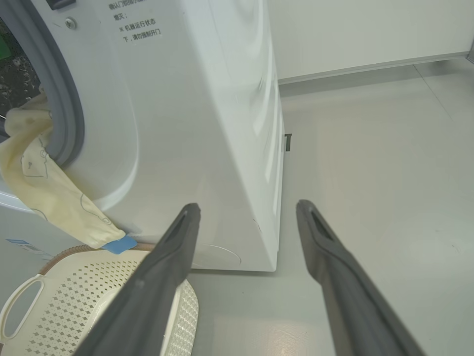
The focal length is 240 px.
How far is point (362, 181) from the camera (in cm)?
57.1
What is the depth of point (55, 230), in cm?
43.1
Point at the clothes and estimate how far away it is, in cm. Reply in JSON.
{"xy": [46, 193], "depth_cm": 33.1}
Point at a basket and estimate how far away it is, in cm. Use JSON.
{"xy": [81, 296], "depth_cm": 48.4}
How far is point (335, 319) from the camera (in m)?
0.069
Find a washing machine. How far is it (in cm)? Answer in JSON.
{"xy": [210, 123], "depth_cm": 21.4}
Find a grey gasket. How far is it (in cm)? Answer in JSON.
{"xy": [66, 104], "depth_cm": 23.8}
